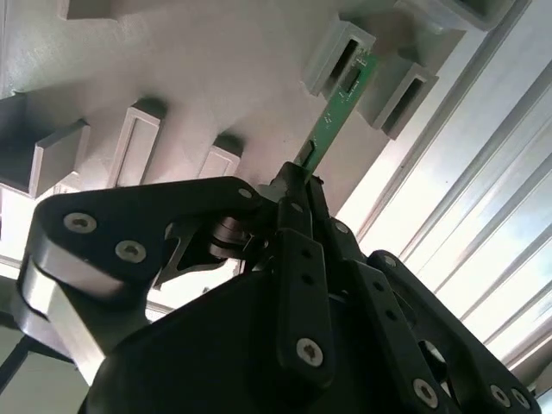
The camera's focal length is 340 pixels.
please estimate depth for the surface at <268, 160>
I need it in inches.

8.0

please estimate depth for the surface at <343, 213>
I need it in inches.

9.0

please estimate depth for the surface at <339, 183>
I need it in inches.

8.3

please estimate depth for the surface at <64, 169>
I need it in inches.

7.5

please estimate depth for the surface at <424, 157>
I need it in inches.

8.2

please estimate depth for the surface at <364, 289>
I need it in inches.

3.6

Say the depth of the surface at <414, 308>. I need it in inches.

4.2

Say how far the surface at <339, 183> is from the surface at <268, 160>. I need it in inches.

1.8

